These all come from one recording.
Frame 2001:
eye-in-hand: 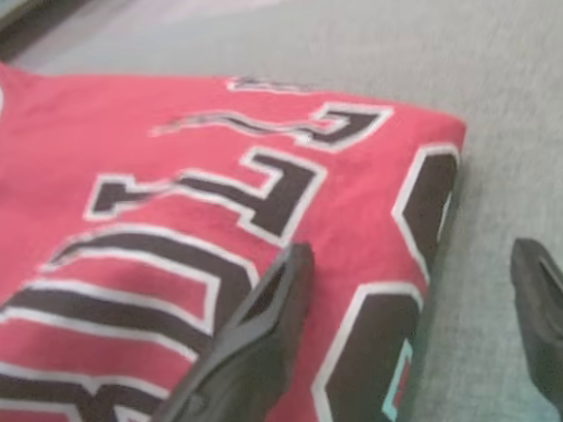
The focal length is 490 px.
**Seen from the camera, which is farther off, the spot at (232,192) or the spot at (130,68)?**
It would be the spot at (130,68).

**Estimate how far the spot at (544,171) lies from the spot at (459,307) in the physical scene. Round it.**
Straight line: 0.05 m.

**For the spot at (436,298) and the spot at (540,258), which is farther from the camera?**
The farther one is the spot at (436,298).

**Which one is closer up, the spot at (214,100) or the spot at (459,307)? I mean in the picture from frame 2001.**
The spot at (459,307) is in front.

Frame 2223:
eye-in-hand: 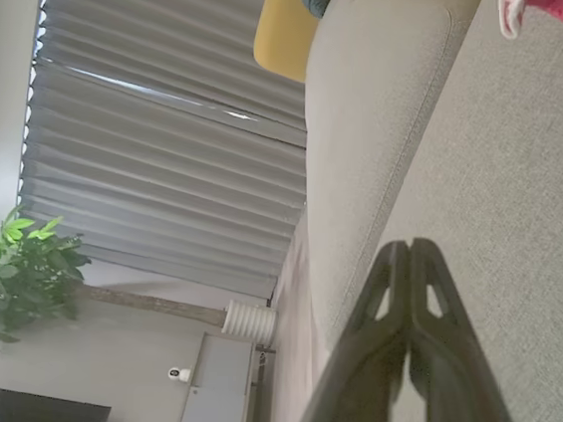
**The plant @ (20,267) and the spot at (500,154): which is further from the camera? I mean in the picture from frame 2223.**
That's the plant @ (20,267).

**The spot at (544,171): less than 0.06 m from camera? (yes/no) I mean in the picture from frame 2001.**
no

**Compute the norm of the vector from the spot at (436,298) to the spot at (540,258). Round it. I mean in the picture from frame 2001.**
About 0.04 m, straight-line.

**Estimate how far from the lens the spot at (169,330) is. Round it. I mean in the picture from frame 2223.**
It's roughly 3.86 m from the lens.

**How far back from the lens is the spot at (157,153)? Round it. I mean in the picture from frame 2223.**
4.05 m, roughly.

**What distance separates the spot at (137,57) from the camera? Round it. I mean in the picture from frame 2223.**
Looks like 3.77 m.

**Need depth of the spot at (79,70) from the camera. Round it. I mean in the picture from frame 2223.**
Roughly 3.84 m from the viewpoint.

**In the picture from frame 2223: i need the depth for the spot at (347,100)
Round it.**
About 0.93 m from the camera.

